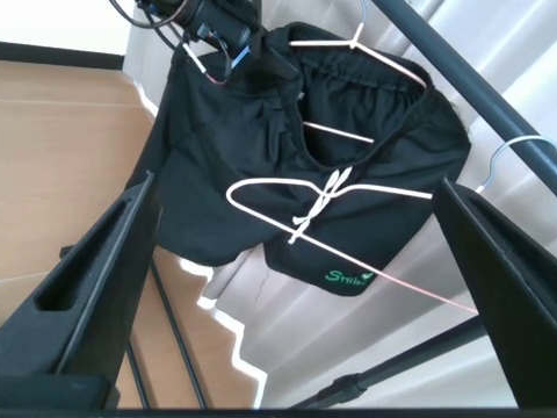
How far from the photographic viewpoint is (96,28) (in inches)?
70.80

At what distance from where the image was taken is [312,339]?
1088 millimetres

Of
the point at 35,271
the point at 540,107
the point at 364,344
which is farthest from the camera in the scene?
the point at 35,271

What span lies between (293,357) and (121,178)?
0.977 meters

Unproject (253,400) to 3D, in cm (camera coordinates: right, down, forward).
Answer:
(-8.5, 64.5, 125.0)

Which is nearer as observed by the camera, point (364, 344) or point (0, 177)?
point (364, 344)

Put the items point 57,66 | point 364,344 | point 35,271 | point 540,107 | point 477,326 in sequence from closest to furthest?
point 477,326 → point 540,107 → point 364,344 → point 35,271 → point 57,66

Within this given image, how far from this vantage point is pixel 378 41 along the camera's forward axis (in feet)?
2.248

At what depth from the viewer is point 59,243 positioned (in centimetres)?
125.8

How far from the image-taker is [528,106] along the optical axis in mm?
528

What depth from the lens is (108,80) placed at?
1833mm

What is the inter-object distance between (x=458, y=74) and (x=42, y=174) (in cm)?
147.5

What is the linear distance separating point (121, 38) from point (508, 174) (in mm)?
1947

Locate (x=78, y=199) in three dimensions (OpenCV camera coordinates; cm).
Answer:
(-75.8, -3.8, 138.5)

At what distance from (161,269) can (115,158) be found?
1.814 feet

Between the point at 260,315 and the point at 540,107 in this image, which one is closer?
the point at 540,107

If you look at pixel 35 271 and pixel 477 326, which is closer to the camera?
pixel 477 326

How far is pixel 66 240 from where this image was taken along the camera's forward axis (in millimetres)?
1268

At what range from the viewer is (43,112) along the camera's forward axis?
1.543 m

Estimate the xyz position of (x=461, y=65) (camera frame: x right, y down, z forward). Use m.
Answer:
(0.166, -0.131, 0.341)

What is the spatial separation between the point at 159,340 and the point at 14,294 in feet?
1.510

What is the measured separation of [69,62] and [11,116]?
493 millimetres

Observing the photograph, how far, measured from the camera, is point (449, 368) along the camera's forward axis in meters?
0.734
